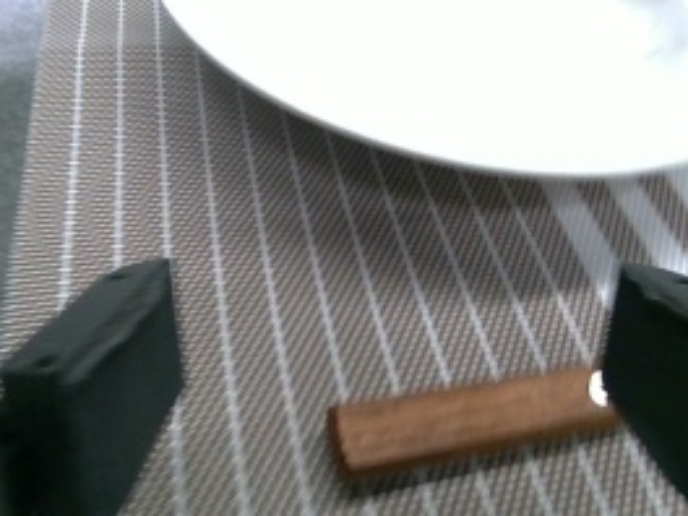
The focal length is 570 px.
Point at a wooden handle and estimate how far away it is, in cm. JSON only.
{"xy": [400, 433], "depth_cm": 11.9}
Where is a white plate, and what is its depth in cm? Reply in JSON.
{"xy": [519, 82], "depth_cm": 19.7}
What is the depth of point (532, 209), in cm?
17.2
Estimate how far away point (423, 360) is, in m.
0.140
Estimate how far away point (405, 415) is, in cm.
12.2
